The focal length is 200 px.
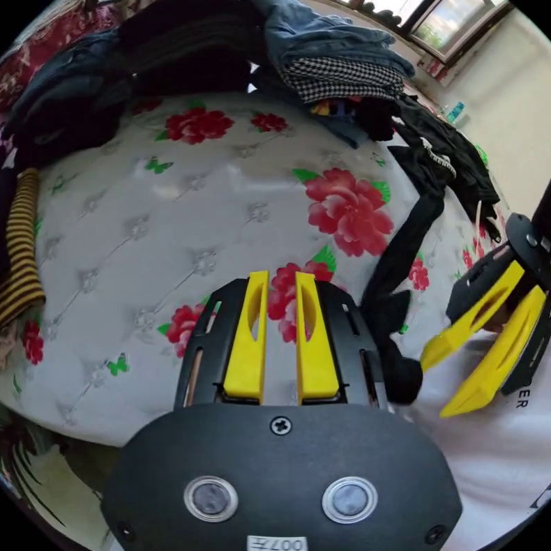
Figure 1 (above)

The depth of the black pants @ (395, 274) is 30 centimeters.
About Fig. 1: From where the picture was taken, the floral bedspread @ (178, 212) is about 25 centimeters away.
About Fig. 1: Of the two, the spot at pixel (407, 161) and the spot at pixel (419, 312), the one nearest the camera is the spot at pixel (419, 312).
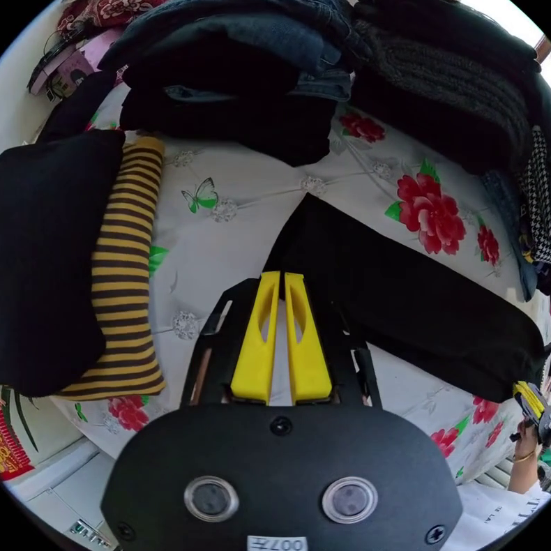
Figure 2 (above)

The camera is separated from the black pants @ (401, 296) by 20 centimeters.
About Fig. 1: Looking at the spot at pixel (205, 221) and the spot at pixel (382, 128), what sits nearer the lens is the spot at pixel (205, 221).
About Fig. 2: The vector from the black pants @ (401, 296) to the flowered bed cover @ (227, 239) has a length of 20 centimeters.
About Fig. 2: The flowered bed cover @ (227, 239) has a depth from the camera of 20 centimeters.
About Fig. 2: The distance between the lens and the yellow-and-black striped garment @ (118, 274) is 14 centimeters.
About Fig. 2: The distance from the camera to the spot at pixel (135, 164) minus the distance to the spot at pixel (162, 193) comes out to -4 centimeters.
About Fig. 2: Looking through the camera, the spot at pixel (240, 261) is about 20 centimeters away.
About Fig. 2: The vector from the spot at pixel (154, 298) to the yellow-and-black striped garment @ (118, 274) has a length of 6 centimeters.
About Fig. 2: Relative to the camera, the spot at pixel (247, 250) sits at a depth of 20 centimeters.
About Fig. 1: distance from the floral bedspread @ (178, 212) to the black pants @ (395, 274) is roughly 36 centimeters
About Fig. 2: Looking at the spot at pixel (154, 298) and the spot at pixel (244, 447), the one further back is the spot at pixel (154, 298).
